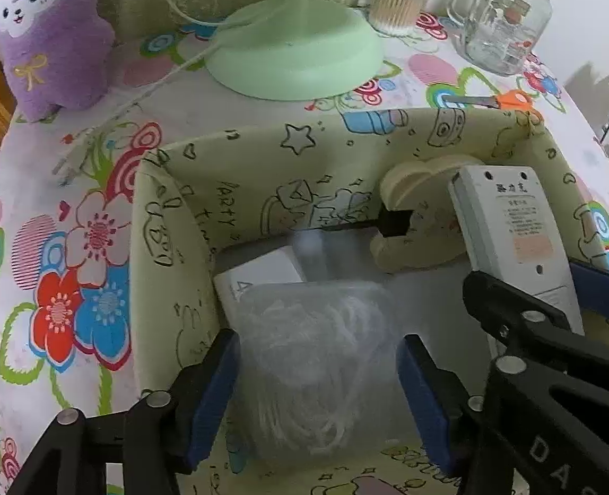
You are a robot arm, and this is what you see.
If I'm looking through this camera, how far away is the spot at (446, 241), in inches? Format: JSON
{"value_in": 6.8}
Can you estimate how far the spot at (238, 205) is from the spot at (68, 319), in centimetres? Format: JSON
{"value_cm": 15.7}
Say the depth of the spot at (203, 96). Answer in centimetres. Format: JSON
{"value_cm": 25.4}
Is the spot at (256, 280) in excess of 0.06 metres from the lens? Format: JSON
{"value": true}
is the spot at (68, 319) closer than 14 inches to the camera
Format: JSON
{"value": true}
